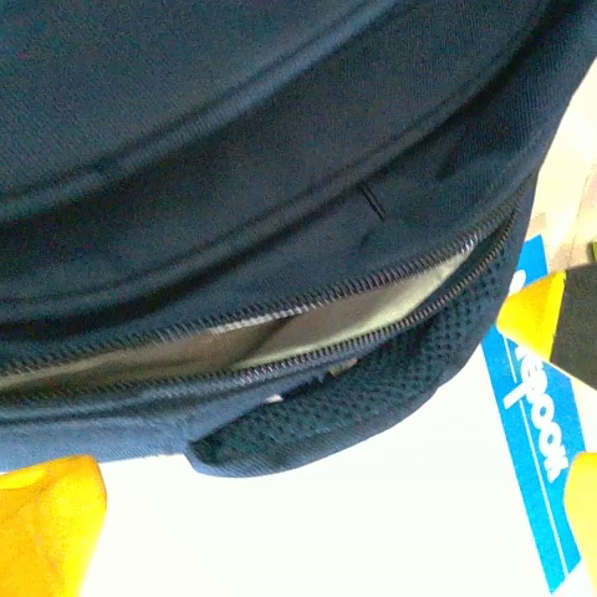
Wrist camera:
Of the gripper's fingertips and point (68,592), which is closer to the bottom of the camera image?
Point (68,592)
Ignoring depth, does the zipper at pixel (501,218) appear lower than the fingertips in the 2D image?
No
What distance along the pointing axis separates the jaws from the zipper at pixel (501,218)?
2.6 in
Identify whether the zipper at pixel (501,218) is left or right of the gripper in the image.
Right
